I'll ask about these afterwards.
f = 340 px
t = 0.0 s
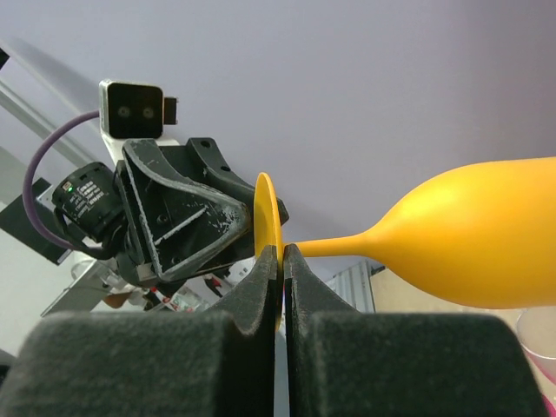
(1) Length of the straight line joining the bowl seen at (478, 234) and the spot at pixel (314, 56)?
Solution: 0.527 m
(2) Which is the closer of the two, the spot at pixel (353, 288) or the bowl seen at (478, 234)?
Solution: The bowl seen at (478, 234)
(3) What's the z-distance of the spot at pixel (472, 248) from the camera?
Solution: 0.147 m
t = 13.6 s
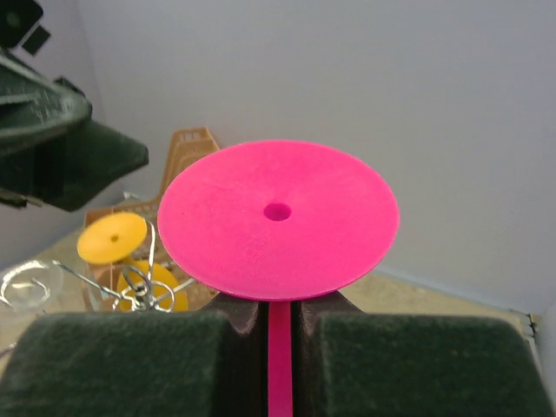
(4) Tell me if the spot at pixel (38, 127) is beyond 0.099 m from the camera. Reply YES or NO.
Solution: YES
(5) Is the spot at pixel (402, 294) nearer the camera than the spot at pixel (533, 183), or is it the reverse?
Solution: The spot at pixel (533, 183)
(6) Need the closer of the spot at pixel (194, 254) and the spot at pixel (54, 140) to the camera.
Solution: The spot at pixel (194, 254)
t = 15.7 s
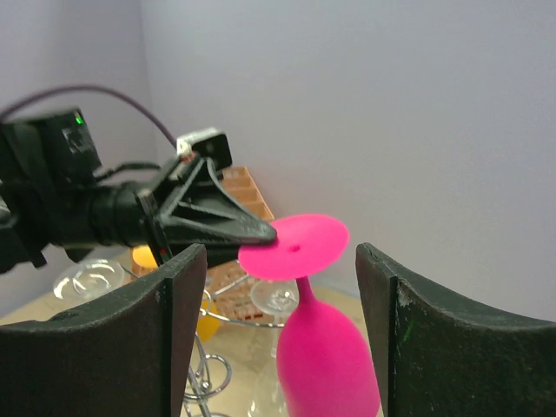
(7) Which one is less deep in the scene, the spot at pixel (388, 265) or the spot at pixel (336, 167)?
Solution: The spot at pixel (388, 265)
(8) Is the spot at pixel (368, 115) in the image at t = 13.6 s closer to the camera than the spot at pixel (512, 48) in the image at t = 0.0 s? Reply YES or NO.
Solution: NO
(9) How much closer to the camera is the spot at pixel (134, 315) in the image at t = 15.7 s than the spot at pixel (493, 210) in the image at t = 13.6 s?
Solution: 0.599 m
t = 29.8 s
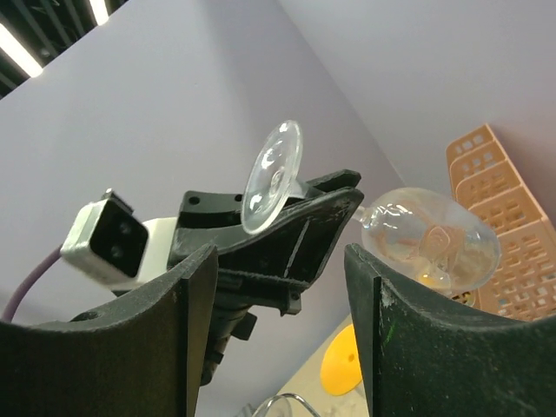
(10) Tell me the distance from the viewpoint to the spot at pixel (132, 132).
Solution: 0.768 m
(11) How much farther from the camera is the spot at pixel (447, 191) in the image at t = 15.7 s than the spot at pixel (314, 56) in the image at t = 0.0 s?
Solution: 0.118 m
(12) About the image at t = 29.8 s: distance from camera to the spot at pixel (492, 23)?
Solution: 0.498 m
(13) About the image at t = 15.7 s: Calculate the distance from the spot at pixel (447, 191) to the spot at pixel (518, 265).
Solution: 0.207 m
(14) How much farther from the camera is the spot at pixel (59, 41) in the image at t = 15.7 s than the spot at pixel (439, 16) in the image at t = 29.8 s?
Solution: 0.227 m
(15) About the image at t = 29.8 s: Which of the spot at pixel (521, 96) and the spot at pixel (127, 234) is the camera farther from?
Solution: The spot at pixel (521, 96)
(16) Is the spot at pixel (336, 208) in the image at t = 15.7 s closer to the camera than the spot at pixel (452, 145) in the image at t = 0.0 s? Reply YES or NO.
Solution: NO
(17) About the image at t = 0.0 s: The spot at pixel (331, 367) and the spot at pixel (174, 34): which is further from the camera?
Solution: The spot at pixel (174, 34)
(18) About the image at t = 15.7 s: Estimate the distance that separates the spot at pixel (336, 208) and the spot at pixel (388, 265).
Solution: 0.750 m
